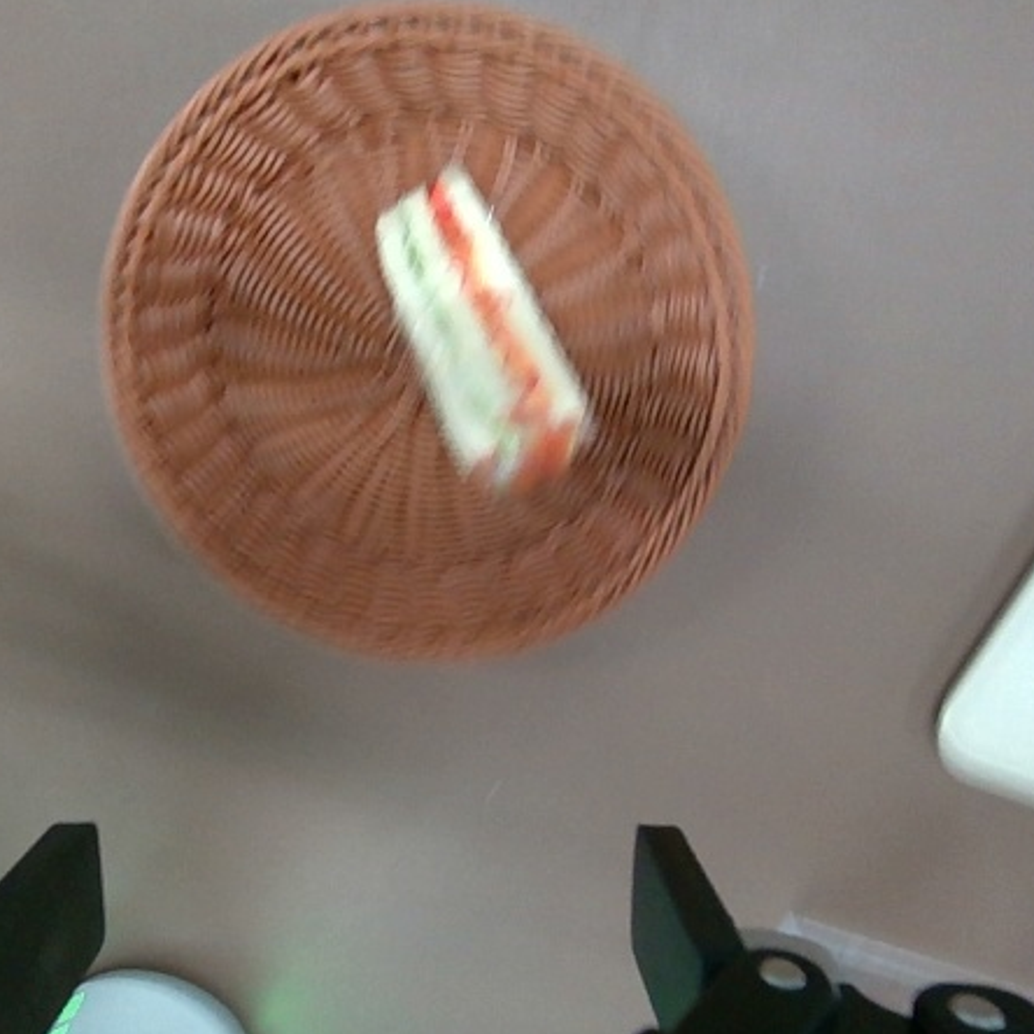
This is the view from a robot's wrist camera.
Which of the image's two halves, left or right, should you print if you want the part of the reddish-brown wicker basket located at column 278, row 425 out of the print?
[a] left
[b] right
b
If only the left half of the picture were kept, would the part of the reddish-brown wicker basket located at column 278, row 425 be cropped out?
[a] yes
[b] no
b
